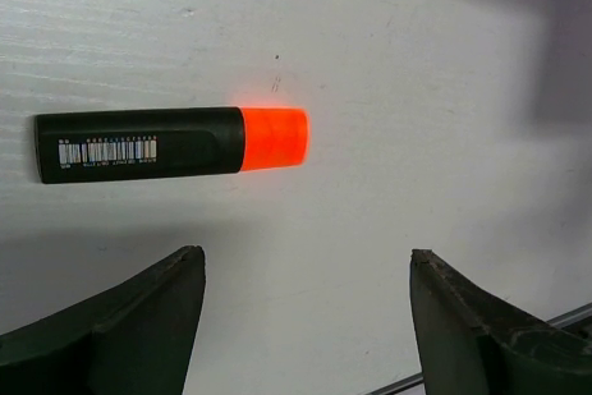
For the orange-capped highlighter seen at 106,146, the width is 25 mm.
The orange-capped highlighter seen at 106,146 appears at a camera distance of 174 mm.
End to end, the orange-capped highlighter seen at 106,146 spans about 105 mm.
